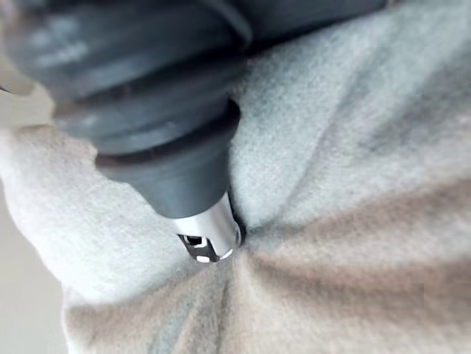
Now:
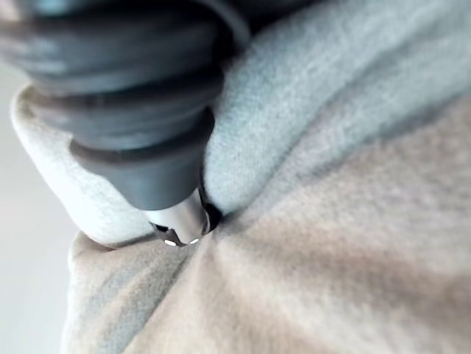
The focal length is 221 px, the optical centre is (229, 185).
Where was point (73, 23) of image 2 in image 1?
on the gripper
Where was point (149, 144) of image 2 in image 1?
moved
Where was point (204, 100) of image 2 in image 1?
on the gripper
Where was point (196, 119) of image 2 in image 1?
on the gripper
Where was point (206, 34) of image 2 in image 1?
on the gripper
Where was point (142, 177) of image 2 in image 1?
moved
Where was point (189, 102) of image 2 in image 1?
on the gripper
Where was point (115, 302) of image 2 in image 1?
out of view
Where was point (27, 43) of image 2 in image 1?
on the gripper
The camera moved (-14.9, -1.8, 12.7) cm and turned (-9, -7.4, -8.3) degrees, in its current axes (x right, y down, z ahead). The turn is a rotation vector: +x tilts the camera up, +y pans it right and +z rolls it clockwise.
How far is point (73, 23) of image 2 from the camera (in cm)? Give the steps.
Match in image 1: it moves with the camera, so can't triangulate
Depth by eye ≈ 4.4 cm
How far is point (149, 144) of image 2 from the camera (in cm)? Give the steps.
Match in image 1: it moved, so can't triangulate
Depth by eye ≈ 6.3 cm
